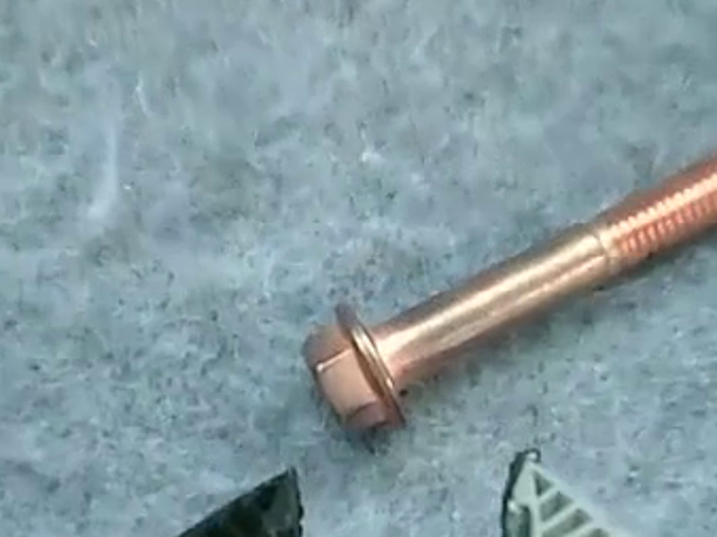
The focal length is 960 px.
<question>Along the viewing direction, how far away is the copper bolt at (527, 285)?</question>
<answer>0.139 m.</answer>
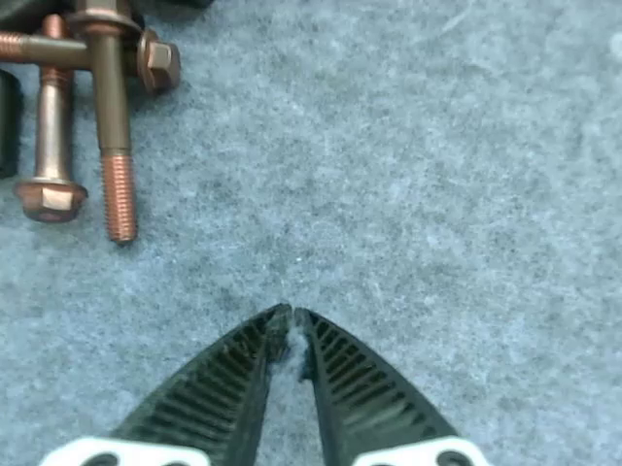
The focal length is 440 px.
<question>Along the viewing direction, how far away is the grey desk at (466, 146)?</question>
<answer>0.141 m.</answer>
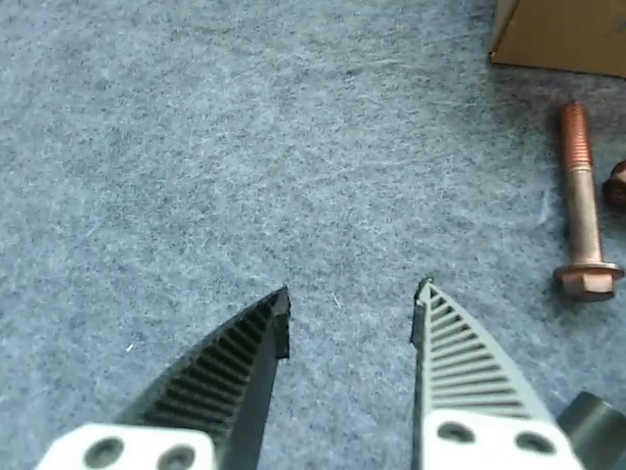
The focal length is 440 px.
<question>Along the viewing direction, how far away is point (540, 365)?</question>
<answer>0.146 m.</answer>
